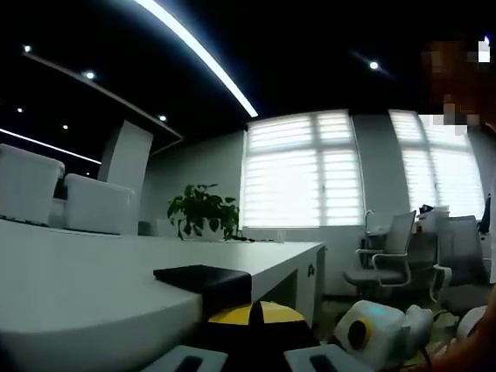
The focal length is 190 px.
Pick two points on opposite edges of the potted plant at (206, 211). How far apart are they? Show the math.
Actual size ≈ 40.4 cm
Opposite edges: (167, 211), (238, 211)
Size in the image = 238 - 167 = 71 px
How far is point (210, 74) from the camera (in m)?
2.068
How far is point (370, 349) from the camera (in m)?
0.089
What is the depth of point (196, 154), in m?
3.375
